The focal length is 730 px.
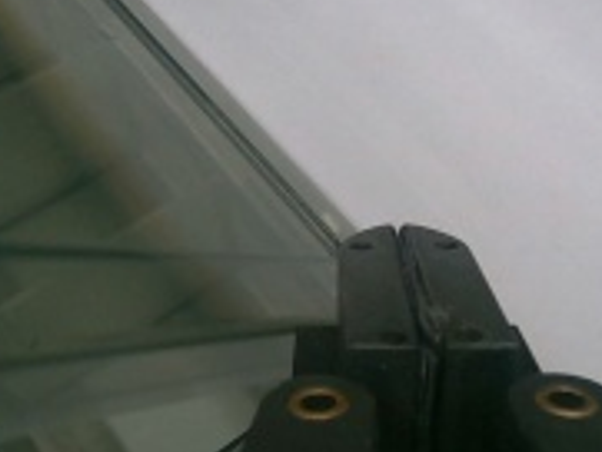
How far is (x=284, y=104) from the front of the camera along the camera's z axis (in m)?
0.220

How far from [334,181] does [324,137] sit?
0.015 meters

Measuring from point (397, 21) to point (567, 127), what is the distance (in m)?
0.065

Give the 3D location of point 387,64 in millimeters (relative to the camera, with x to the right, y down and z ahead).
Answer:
(27, -51, 227)

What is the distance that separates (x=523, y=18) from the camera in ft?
0.779

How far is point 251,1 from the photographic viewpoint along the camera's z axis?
0.242 meters

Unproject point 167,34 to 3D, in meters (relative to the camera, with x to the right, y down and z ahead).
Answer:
(-0.042, -0.061, 0.235)

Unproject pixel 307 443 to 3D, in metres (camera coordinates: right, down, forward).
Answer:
(0.001, 0.019, 0.064)

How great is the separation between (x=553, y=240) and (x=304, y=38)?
101 millimetres

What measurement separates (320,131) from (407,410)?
0.146 meters

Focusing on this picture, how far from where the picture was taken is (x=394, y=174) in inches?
8.13

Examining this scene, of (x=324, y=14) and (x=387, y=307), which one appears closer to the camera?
(x=387, y=307)

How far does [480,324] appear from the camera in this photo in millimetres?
82

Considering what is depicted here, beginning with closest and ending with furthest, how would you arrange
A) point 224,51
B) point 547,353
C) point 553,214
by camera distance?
1. point 547,353
2. point 553,214
3. point 224,51

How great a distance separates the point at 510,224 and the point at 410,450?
0.432 feet

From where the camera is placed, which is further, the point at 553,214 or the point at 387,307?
the point at 553,214

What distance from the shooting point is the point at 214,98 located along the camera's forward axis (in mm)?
222

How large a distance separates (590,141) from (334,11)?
3.62 inches

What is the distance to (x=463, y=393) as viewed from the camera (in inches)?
3.01

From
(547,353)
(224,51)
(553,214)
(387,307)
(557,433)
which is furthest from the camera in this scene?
(224,51)

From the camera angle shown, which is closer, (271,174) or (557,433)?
(557,433)

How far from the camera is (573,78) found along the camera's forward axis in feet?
0.735

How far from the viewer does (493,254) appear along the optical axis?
0.633 feet
